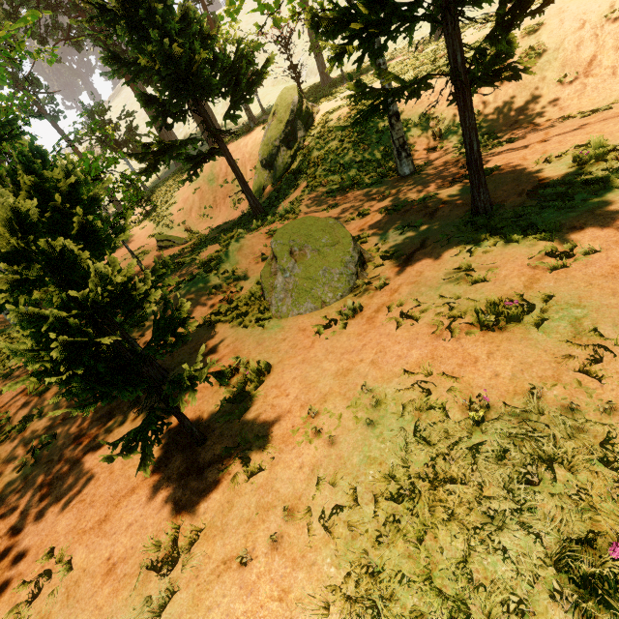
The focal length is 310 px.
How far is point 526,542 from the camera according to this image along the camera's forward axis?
7.61 ft

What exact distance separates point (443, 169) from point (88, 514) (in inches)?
510

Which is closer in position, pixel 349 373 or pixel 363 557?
pixel 363 557

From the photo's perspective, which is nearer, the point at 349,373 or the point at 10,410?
the point at 349,373

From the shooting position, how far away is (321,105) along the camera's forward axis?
64.9ft

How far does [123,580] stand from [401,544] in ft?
9.95

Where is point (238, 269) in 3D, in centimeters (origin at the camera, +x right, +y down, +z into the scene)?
(-231, -131, 1008)

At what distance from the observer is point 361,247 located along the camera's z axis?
7.67 m

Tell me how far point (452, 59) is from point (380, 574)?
762 centimetres

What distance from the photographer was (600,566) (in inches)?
75.2

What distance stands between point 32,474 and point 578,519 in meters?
8.28

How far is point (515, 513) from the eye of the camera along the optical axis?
248cm

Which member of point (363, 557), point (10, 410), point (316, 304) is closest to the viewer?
point (363, 557)

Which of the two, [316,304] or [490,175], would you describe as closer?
[316,304]

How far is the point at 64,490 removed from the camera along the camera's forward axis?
512 cm

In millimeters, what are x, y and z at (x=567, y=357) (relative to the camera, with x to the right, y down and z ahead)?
(2807, 521, 3371)

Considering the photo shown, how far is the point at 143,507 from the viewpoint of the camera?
4051 millimetres

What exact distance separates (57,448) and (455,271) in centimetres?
857

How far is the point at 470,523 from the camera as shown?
8.31 ft

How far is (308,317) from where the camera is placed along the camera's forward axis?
21.1ft

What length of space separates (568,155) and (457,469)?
28.6 ft

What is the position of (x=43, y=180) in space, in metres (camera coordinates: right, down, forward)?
(-4.06, -1.97, 4.71)

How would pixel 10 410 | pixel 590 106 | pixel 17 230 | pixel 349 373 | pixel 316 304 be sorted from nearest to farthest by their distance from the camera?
1. pixel 17 230
2. pixel 349 373
3. pixel 316 304
4. pixel 10 410
5. pixel 590 106
